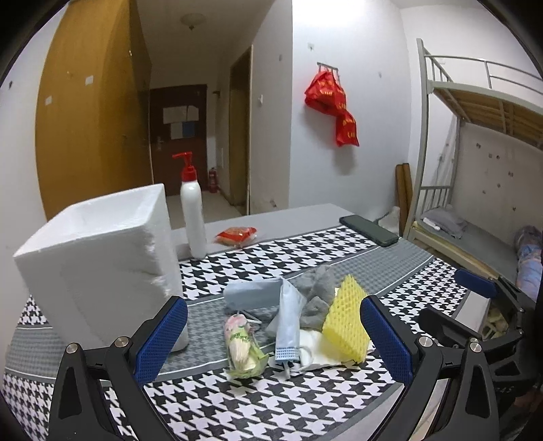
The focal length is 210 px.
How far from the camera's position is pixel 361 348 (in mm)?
189

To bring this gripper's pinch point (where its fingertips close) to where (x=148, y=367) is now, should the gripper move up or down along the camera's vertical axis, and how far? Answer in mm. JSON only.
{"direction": "down", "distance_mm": 19}

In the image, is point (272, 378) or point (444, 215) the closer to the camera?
point (272, 378)

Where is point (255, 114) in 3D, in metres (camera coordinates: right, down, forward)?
(-0.174, -1.165, 1.762)

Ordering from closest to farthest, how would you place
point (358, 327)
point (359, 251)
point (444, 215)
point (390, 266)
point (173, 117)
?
point (358, 327) < point (390, 266) < point (359, 251) < point (444, 215) < point (173, 117)

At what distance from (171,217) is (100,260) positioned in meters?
2.79

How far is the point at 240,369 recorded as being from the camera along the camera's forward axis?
0.16 meters

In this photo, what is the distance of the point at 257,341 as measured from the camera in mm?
231

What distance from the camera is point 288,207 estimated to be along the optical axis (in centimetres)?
154.0

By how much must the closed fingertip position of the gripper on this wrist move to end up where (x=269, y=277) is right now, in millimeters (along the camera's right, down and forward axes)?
(-6, 35, 218)

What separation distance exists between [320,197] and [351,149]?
0.51 meters

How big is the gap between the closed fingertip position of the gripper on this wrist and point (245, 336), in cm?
9.7

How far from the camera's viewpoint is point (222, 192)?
3466 millimetres

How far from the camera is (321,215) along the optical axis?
60.5 centimetres

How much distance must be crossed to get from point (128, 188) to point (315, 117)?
1.74 m

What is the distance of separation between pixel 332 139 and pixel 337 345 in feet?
5.15

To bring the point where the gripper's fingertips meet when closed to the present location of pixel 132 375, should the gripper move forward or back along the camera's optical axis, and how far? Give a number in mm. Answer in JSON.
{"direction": "back", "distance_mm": 84}

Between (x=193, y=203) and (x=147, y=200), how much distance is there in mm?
148

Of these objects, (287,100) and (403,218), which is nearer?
(287,100)

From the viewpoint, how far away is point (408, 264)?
37.4 cm

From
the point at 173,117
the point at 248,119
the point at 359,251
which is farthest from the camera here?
the point at 173,117

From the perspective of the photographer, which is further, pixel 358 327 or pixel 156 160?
pixel 156 160

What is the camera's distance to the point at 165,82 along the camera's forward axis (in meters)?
2.55

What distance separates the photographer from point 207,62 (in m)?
2.67

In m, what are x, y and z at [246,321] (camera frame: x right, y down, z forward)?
(-0.029, 0.093, 0.213)

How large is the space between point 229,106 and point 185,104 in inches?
47.88

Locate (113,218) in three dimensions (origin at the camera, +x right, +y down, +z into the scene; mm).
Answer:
(-239, -27, 247)
